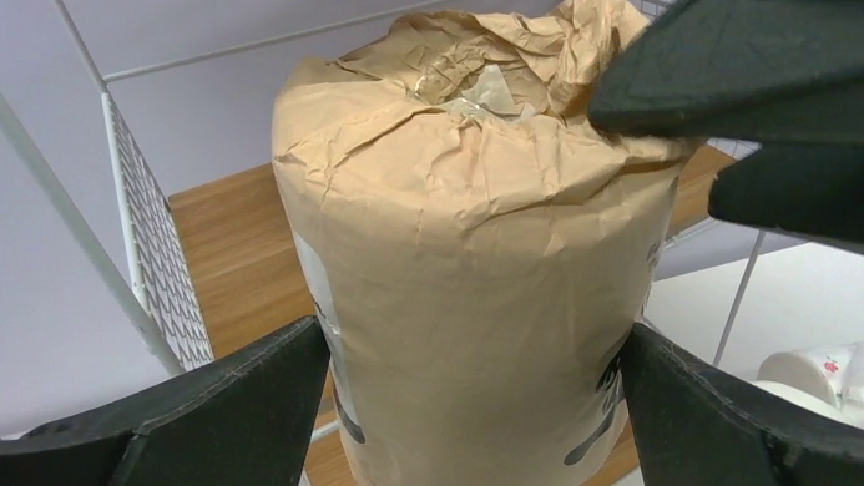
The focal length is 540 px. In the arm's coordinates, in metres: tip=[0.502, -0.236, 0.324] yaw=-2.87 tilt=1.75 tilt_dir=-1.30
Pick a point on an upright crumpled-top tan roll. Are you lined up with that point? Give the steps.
Upright crumpled-top tan roll: pixel (464, 214)
Going straight down, the gripper lands at: (472, 332)
Error right in the image ≈ 0.002 m
Error up in the image ≈ -0.023 m (measured parallel to the ground, though from here the point appears above the landing spot)
Image right, in the arm's axes = (cos(yaw), sin(yaw)) = (cos(-2.87), sin(-2.87)) = (-0.963, -0.268)
Image up, in the arm's axes = (-sin(yaw), cos(yaw)) = (0.268, -0.963)
Move = error right × image right + error up × image up = 0.002 × (-0.963, -0.268) + (-0.023) × (0.268, -0.963) = (-0.008, 0.022) m
New position = tip + move = (0.502, -0.236) + (-0.008, 0.022) = (0.494, -0.214) m
Distance to move = √((-0.008)² + 0.022²) = 0.023 m
Lined up (within 0.02 m)? 0.023 ≥ 0.02, so no
